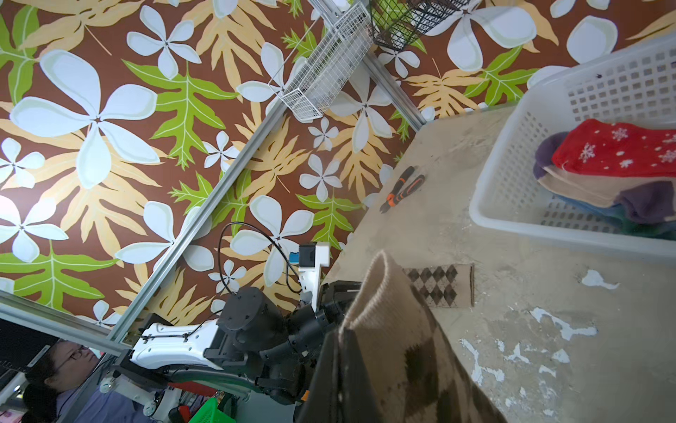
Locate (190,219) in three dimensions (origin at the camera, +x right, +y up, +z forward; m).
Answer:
(-0.397, -0.021, 0.645)

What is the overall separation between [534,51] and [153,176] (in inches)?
35.24

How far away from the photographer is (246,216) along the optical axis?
70.5 centimetres

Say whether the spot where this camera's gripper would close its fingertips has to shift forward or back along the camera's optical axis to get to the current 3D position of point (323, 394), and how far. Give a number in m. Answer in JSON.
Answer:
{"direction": "back", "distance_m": 0.031}

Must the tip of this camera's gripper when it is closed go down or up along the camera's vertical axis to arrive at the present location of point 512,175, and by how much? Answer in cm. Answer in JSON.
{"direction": "up", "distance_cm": 10.2}

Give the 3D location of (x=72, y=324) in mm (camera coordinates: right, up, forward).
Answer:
(-626, -252, 560)

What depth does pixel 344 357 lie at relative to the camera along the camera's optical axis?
0.08m

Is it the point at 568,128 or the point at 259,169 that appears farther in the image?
the point at 259,169

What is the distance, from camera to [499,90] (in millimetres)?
590

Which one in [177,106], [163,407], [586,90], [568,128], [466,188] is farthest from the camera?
[163,407]

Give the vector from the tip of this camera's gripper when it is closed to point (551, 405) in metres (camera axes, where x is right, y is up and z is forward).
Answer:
(0.240, -0.153, 0.170)

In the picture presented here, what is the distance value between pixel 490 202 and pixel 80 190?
0.84 meters

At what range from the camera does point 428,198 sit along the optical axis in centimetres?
60.4

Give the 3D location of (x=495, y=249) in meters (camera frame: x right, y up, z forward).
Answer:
(0.273, -0.062, 0.406)

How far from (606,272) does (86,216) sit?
3.139 ft

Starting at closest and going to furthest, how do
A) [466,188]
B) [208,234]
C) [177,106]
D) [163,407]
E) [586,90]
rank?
[586,90] → [466,188] → [177,106] → [208,234] → [163,407]

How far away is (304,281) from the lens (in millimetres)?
356

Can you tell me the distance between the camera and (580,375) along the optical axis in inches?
10.26

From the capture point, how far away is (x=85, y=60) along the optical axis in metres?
0.52

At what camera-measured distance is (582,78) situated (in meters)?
0.34

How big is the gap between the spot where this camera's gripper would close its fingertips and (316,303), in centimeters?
26.4

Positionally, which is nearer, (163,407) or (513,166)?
(513,166)

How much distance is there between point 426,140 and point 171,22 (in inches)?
29.18

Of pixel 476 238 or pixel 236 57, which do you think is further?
pixel 236 57

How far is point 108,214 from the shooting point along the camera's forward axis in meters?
0.57

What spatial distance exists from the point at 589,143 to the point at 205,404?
1.02m

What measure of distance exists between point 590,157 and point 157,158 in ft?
2.76
